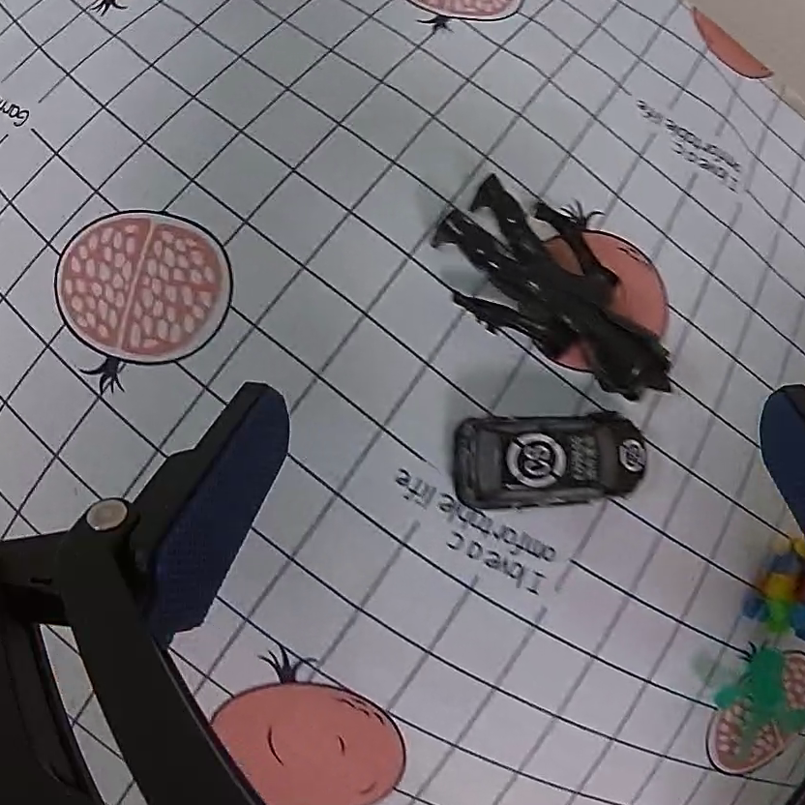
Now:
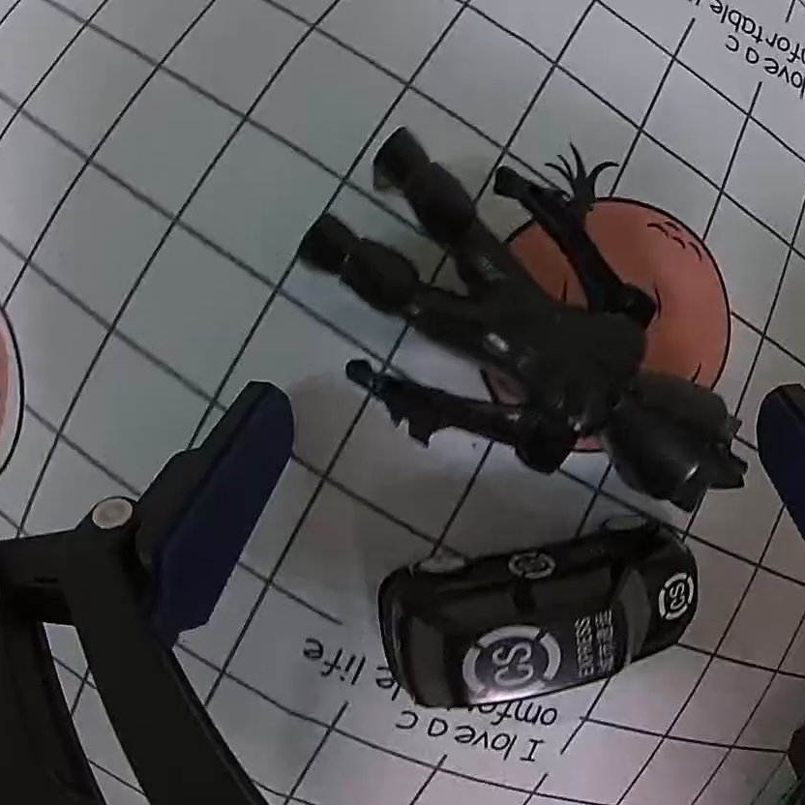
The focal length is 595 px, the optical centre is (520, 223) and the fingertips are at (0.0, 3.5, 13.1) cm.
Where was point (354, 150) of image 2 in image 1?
[456, 188]
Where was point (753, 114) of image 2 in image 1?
[689, 192]
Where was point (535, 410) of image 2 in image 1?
[553, 327]
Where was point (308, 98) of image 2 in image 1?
[430, 156]
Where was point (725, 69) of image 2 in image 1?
[672, 164]
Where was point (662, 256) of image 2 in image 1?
[626, 266]
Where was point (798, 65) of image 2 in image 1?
[723, 163]
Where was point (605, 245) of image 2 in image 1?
[595, 250]
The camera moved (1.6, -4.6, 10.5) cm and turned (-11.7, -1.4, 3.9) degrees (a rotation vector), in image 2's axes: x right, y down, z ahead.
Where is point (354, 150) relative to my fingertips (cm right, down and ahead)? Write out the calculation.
In image 1: (456, 188)
Lens distortion: small
Without the rotation = (456, 188) rotated by (11.7, 1.4, -3.9) degrees = (462, 67)
Shift in x = 462 - 354 = 108 px
Pixels from centre = 462 - 520 = -58 px
Depth = (focal length * move right - pixels from centre * move ahead) / shift = (595 * 1.6 - (-58) * 10.5) / 108 = (952 - (-609)) / 108 = 1561 / 108 = 14.5 cm
Right of the camera = (x - centre x) * depth / focal length = (354 - 520) * 14.5 / 595 = -4.0 cm
Down from the camera = (y - centre y) * depth / focal length = (150 - 223) * 14.5 / 595 = -1.8 cm
From the fingertips = (right, down, depth) - fingertips = (-4.0, -1.8, 14.5) - (0.0, 3.5, 13.1) = (-4.0, -5.3, 1.4) cm
Would the fingertips close on that exact spot? no
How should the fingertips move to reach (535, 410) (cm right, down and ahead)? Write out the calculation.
In image 1: (553, 327)
Lens distortion: small
Without the rotation = (553, 327) rotated by (11.7, 1.4, -3.9) degrees = (570, 202)
Shift in y = 202 - 410 = -208 px
Pixels from centre = 202 - 223 = -21 px
Depth = (focal length * move down - pixels from centre * move ahead) / shift = (595 * (-4.6) - (-21) * 10.5) / (-208) = (-2737 - (-220.5)) / (-208) = -2516.5 / (-208) = 12.1 cm
Right of the camera = (x - centre x) * depth / focal length = (535 - 520) * 12.1 / 595 = 0.3 cm
Down from the camera = (y - centre y) * depth / focal length = (410 - 223) * 12.1 / 595 = 3.8 cm
From the fingertips = (right, down, depth) - fingertips = (0.3, 3.8, 12.1) - (0.0, 3.5, 13.1) = (0.3, 0.3, -1.0) cm
Would the fingertips close on that exact spot? yes
